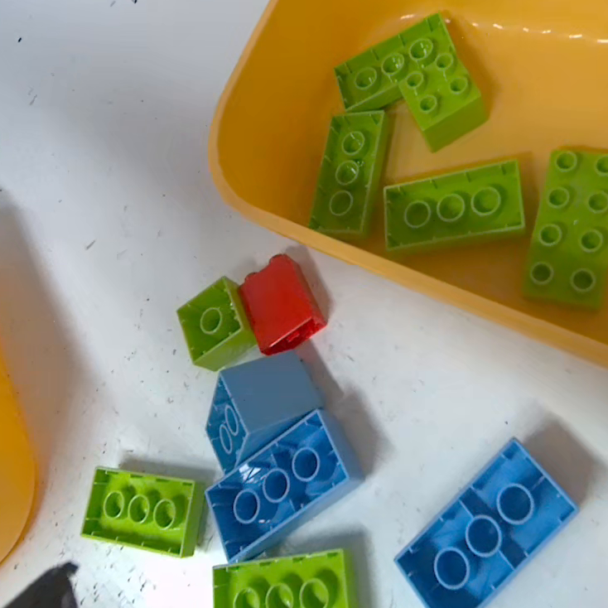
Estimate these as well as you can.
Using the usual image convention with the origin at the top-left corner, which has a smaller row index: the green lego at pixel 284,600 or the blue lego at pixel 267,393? the blue lego
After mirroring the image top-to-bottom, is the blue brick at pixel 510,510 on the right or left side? right
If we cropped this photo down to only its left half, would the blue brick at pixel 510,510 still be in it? no
